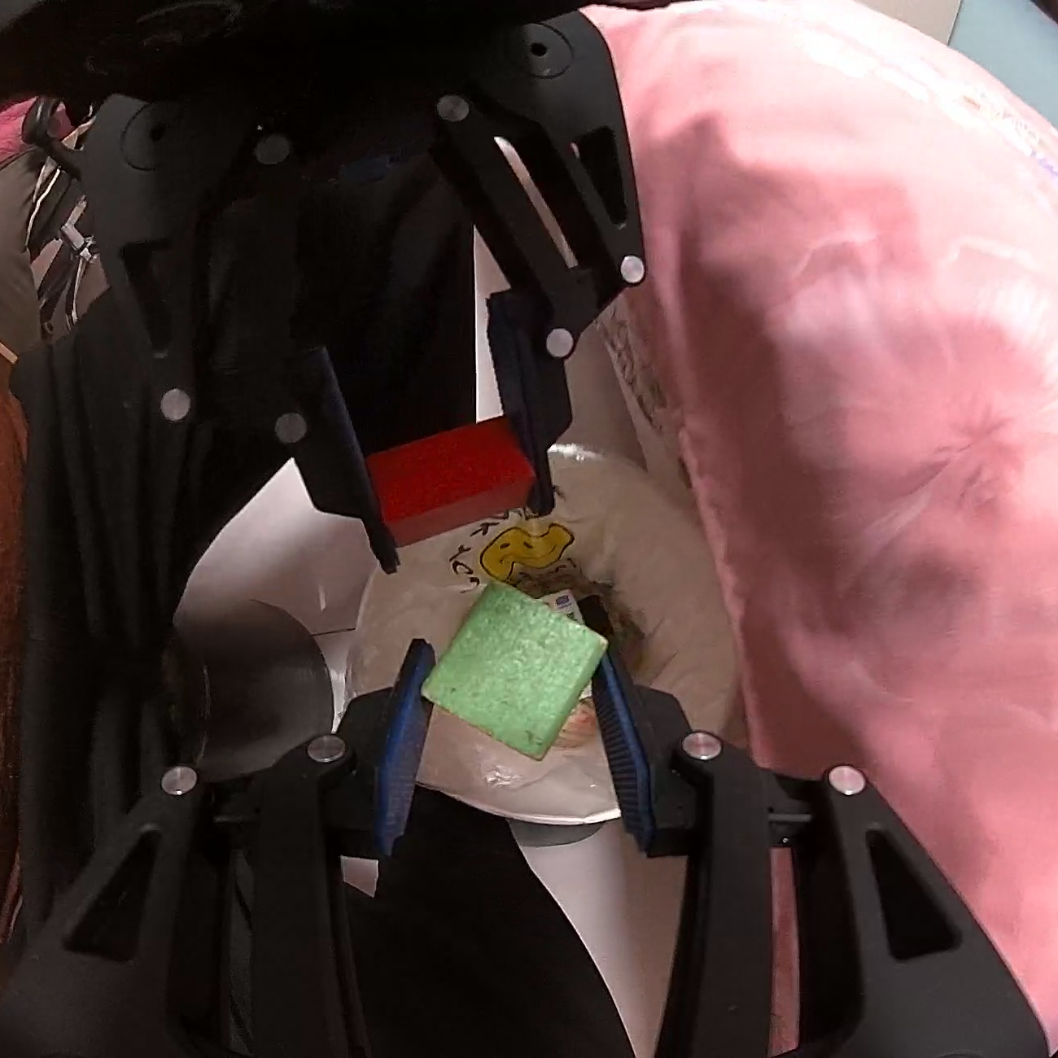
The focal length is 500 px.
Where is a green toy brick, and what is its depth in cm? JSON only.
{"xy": [518, 662], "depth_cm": 9.8}
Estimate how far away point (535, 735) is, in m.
0.092
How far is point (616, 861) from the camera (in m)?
0.486
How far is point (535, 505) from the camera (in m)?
0.134
